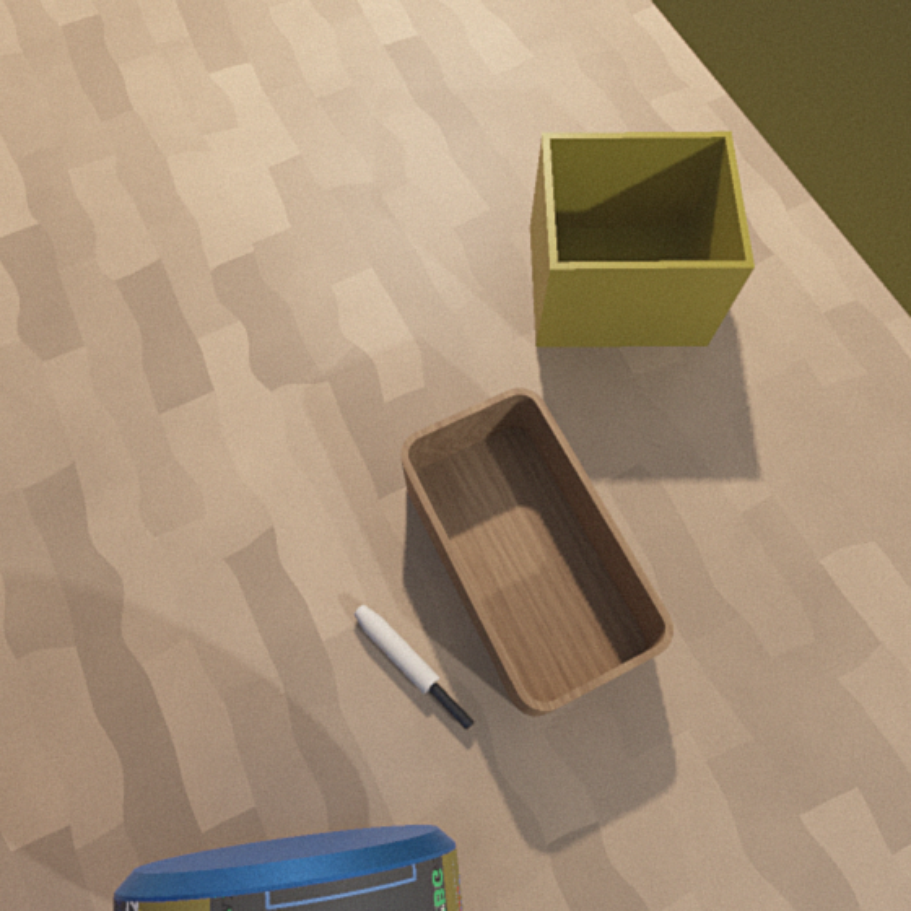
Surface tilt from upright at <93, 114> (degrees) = 90
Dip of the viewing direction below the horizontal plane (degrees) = 69
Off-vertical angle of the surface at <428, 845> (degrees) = 18
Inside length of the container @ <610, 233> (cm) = 6.2
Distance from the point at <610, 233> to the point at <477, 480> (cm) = 12.1
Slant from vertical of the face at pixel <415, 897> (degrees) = 40
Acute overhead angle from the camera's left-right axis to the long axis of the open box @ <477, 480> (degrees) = 64
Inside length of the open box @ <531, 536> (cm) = 9.2
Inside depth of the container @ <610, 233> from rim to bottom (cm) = 5.0
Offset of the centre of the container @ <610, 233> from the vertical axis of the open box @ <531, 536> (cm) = 12.0
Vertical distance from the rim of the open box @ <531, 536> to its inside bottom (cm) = 2.8
